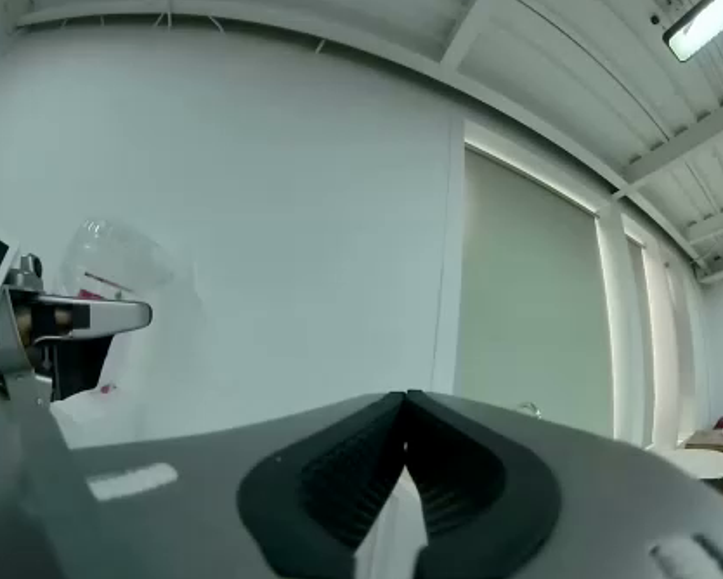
Input: For my depth test, please say which of the point at (x=590, y=338) and the point at (x=280, y=111) is the farther object.
1. the point at (x=590, y=338) 2. the point at (x=280, y=111)
Output: 1
Input: Need depth of the point at (x=318, y=285) from the camera.
1. 515 mm 2. 910 mm
Output: 2
Input: distance the point at (x=280, y=111) and the point at (x=590, y=338)
1. 2330 mm 2. 1391 mm
Output: 1
Input: What's the distance to the point at (x=200, y=184) from the camera position?
1. 895 mm 2. 500 mm
Output: 1
Input: Please report the distance between the lens and the point at (x=605, y=404).
1. 2446 mm 2. 1342 mm
Output: 2
Input: Checking: how far is the point at (x=491, y=132) from my camera right now?
1. 770 mm 2. 2291 mm 3. 1328 mm 4. 447 mm
Output: 3
Input: What distance separates the point at (x=555, y=42) from the camera?
1. 515 mm 2. 844 mm
Output: 2
